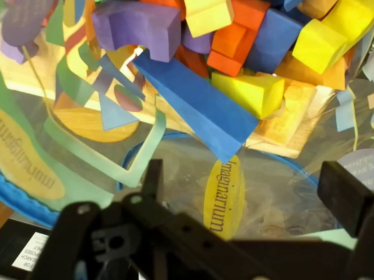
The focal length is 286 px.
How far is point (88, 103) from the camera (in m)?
0.268
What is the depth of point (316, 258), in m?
0.086
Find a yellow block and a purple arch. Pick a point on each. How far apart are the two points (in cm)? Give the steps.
Yellow block: at (250, 91), depth: about 29.6 cm
Purple arch: at (138, 24), depth: about 26.5 cm
Gap across the image: about 12.4 cm
Depth gap = 29.6 - 26.5 = 3.1 cm
Total distance = sqrt(gap across the image^2 + depth gap^2) = sqrt(12.4^2 + 3.1^2) = 12.8 cm
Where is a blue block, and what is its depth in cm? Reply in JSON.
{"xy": [195, 105], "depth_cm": 29.8}
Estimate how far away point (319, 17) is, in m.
0.269
